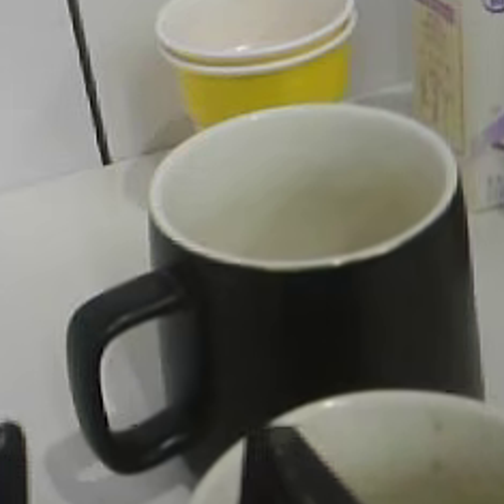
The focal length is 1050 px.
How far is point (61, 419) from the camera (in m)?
0.339
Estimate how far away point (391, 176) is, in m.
0.290
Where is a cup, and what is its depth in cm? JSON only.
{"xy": [309, 277], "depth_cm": 24.6}
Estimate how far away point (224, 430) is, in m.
0.278
